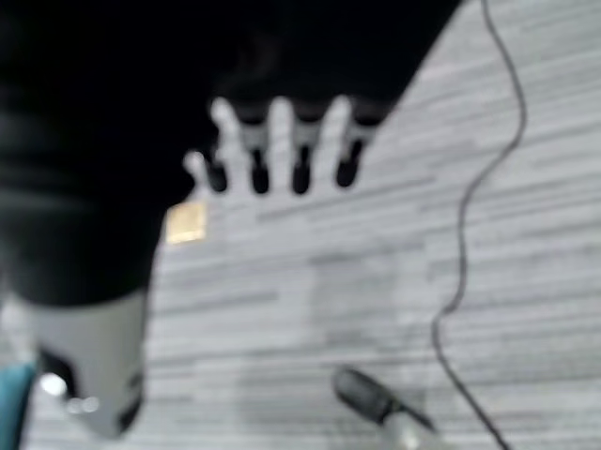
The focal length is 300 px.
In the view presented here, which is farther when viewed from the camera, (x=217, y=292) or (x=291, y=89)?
(x=217, y=292)

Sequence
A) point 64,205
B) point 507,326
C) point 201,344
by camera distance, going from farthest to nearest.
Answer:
point 201,344
point 507,326
point 64,205

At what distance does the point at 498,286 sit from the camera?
1.753 feet

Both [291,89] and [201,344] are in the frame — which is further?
[201,344]

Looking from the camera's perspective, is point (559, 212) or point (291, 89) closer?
point (291, 89)

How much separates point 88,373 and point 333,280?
0.494m

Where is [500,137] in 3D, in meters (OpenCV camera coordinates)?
(0.437, -0.209, 0.608)

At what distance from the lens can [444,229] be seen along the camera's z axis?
590 mm

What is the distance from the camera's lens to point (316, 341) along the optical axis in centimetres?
60.1

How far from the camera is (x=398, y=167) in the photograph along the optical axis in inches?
25.92

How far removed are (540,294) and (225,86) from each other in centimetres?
63.5

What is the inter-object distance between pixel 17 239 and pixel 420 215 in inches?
24.59

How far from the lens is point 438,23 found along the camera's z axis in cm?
9.2

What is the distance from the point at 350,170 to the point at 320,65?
0.079 metres

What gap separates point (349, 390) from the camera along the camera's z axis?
21.19 inches

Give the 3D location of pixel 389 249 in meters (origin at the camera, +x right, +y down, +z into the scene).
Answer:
(0.212, 0.022, 0.611)

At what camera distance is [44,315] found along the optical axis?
0.474 feet

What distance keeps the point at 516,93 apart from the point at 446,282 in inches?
17.15

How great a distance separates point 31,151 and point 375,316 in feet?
1.872

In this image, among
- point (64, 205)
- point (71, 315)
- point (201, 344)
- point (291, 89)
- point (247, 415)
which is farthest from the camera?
point (201, 344)

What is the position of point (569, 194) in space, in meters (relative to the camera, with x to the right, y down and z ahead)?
(0.517, -0.082, 0.539)

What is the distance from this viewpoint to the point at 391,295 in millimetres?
584

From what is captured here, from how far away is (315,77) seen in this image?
0.313 feet
